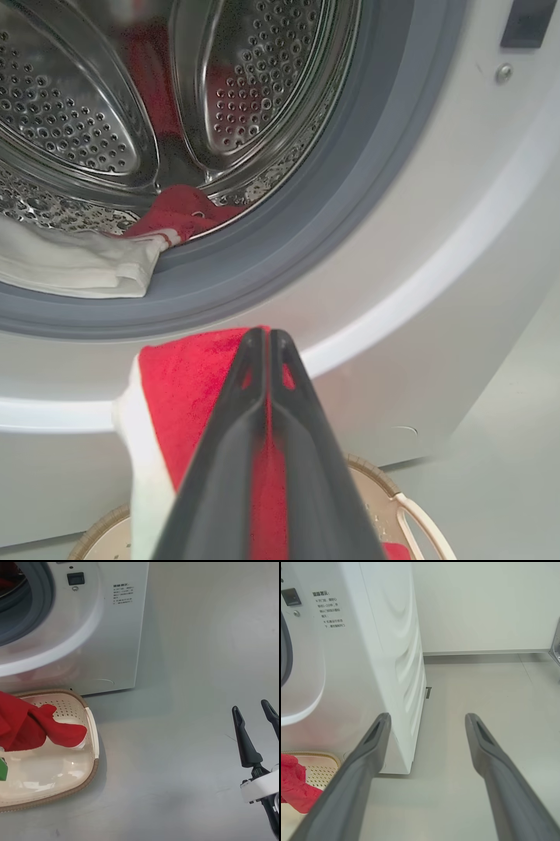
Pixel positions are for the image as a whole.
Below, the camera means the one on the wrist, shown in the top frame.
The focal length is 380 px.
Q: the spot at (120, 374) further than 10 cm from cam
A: yes
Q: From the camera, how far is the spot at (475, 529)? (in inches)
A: 19.2 in
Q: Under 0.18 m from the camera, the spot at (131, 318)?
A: no
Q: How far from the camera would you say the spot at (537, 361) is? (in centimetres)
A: 76.9 cm
